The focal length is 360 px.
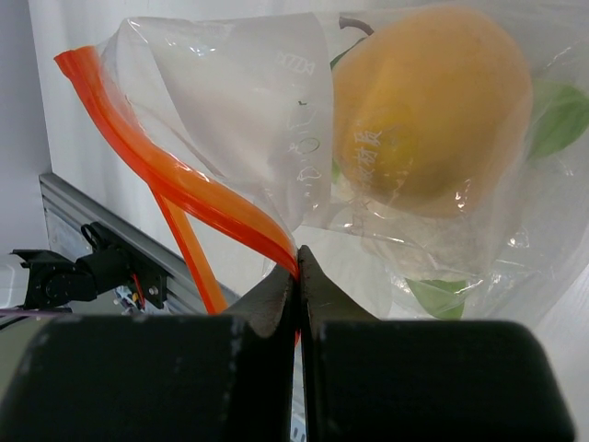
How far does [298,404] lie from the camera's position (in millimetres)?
410

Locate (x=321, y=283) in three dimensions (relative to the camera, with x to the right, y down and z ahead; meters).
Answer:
(0.007, 0.018, 0.108)

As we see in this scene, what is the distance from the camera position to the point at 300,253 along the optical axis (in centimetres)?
14.4

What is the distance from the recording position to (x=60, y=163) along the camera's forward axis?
64.5 cm

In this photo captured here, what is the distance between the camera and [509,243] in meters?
0.243

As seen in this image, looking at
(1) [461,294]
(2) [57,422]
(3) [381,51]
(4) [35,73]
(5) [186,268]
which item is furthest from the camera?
(4) [35,73]

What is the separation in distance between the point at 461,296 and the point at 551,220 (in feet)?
0.265

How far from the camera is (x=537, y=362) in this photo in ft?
0.107

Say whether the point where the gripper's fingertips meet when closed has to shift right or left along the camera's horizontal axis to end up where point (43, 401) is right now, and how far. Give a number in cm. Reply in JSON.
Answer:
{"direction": "left", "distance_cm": 2.1}

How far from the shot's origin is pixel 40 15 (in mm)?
545

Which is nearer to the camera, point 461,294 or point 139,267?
point 461,294

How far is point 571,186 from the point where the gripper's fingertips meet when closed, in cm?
18.5

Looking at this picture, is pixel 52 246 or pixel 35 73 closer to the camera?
pixel 35 73

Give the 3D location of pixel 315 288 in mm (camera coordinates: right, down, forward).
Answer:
(5, 19, 103)

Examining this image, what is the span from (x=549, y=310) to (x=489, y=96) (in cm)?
19.8

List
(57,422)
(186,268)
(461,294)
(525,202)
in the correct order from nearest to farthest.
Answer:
(57,422) → (525,202) → (461,294) → (186,268)

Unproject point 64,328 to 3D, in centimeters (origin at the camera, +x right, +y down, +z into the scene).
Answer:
(-2.3, 1.0, 3.5)

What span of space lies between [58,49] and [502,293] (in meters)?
0.662

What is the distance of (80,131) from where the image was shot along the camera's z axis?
0.564 metres

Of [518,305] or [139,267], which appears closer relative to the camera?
[518,305]

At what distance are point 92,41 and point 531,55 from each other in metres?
0.517

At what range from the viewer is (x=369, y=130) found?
12.4cm

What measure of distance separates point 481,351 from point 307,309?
58mm

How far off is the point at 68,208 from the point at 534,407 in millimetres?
772

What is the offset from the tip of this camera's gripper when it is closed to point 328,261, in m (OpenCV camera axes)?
(0.029, 0.020, 0.197)

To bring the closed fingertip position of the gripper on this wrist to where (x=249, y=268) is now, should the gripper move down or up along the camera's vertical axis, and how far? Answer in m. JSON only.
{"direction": "down", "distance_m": 0.036}

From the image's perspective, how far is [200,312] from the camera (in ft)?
1.638
